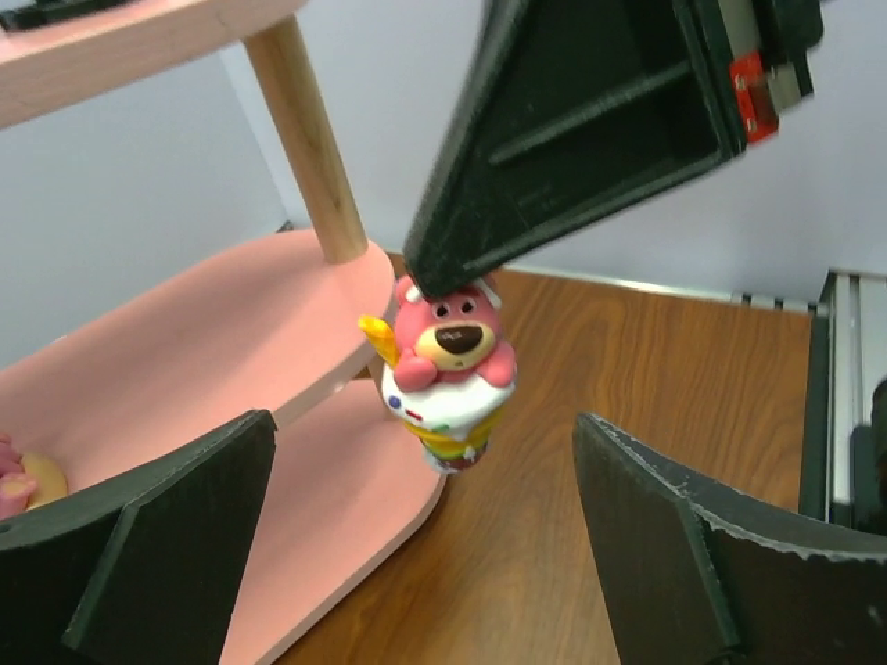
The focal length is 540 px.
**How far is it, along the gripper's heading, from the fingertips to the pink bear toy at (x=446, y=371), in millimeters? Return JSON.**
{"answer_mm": 13}

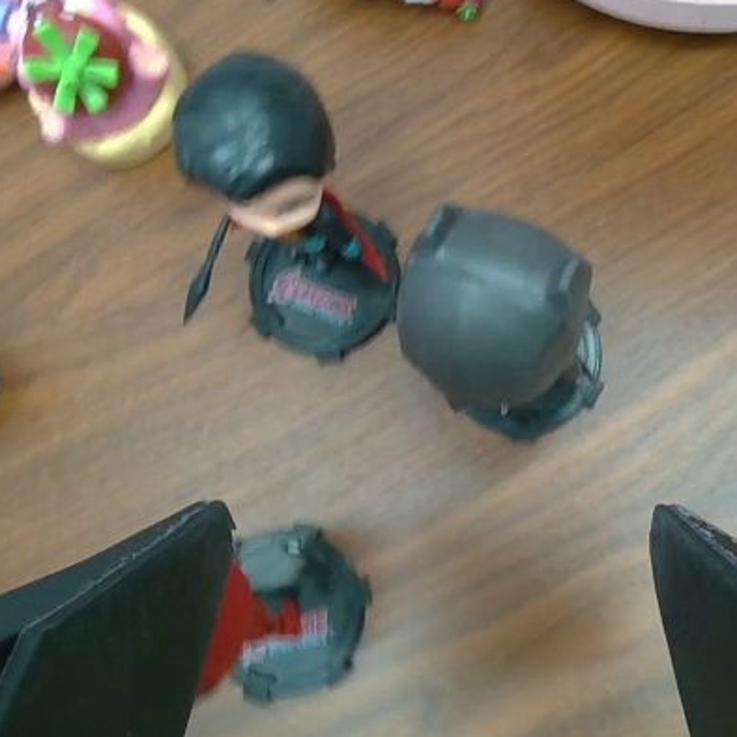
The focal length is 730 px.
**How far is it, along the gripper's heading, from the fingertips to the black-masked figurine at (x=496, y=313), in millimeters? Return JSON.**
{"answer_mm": 37}

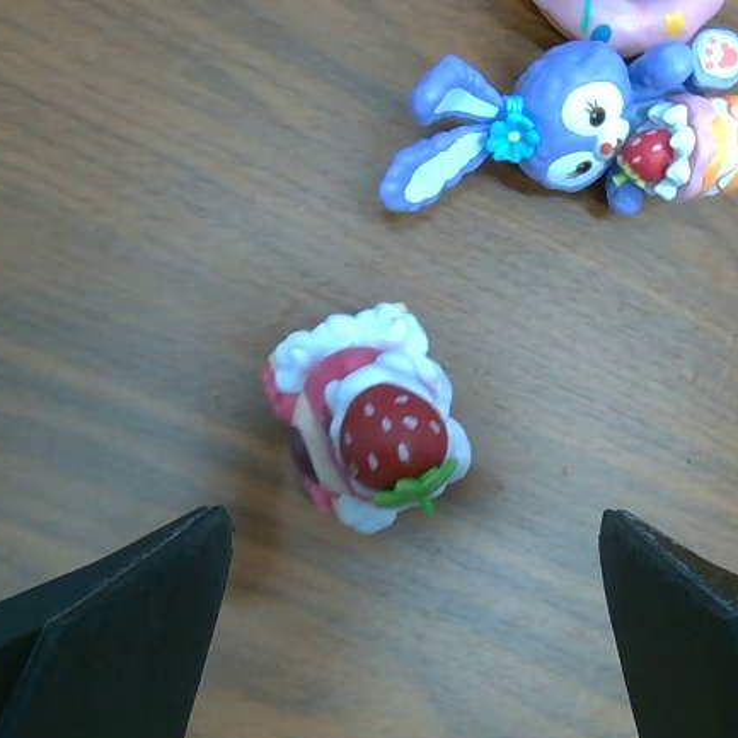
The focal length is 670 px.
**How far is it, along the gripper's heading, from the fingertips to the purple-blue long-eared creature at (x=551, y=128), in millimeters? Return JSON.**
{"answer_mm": 80}

